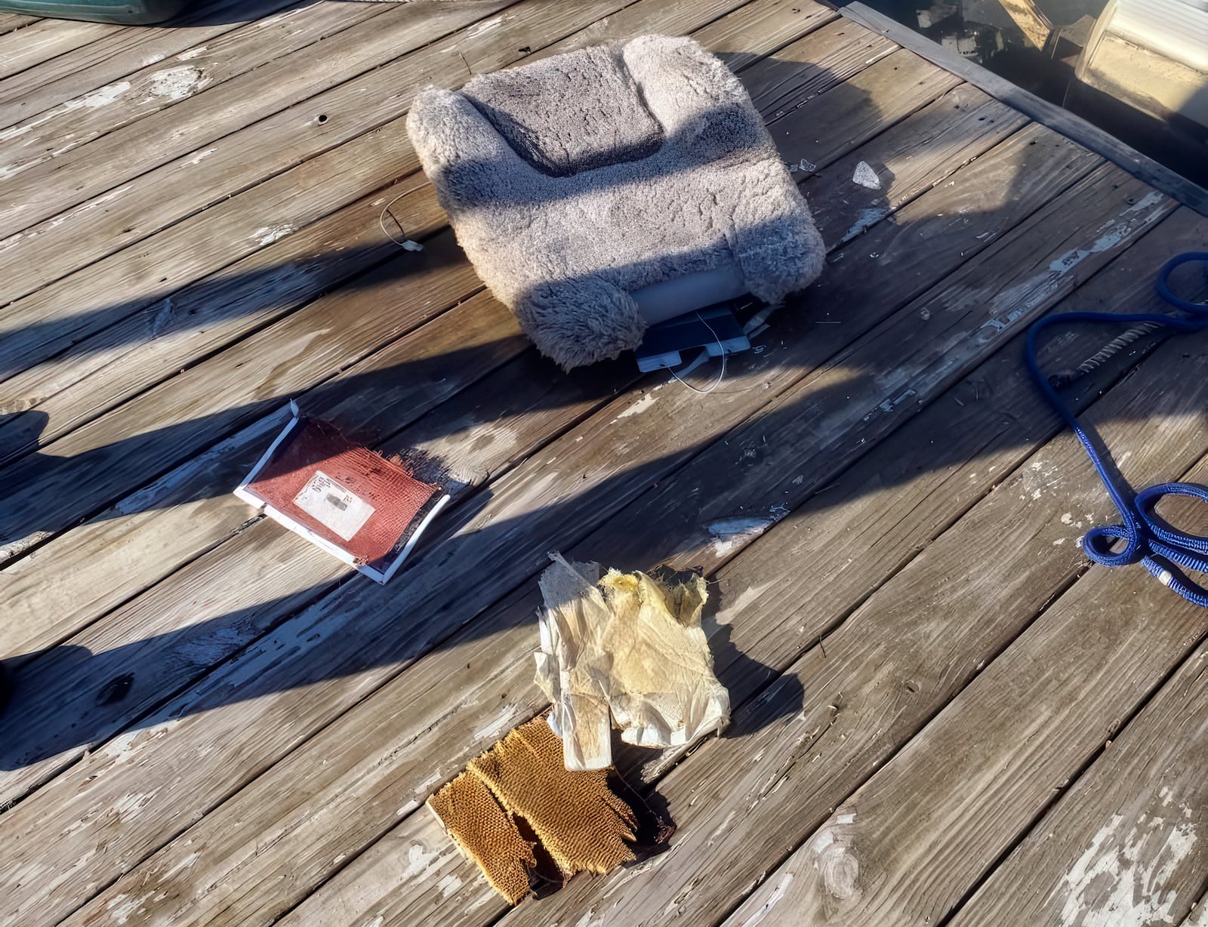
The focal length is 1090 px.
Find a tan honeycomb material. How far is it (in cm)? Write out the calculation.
Pixel: (543, 815)
Edges: (430, 798), (670, 834)
Size in pixels = √((670 − 430)² + (834 − 798)²) = 243 px
True size ≈ 31.0 cm
Distance = focal length × true size ÷ size in pixels = 1090 × 31.0 ÷ 243 = 139.1 cm
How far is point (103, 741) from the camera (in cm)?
145.3
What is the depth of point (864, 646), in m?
1.507
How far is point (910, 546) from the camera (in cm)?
157.4
